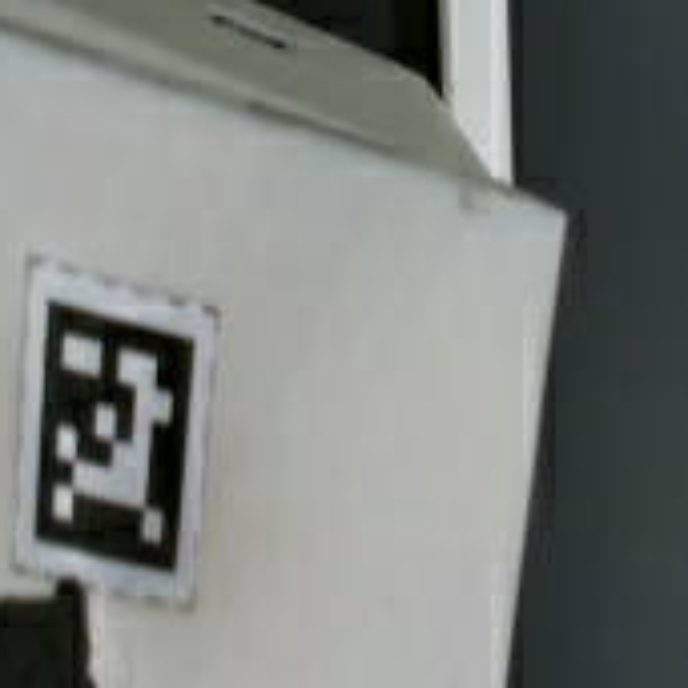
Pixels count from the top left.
**Question:** How far apart are the spot at pixel (179, 364) and the spot at pixel (593, 364) in real space, point to point?
**Answer:** about 22.6 centimeters

**Question:** Is the spot at pixel (593, 364) more distant from the camera than 15 centimeters?
**Answer:** yep

**Question:** How far does the spot at pixel (380, 223) sit from the spot at pixel (545, 525)?
**Answer:** about 22.5 centimeters

**Question:** Please tell me the depth of the spot at pixel (179, 364) as seen from the camera.
**Answer:** about 8.9 centimeters

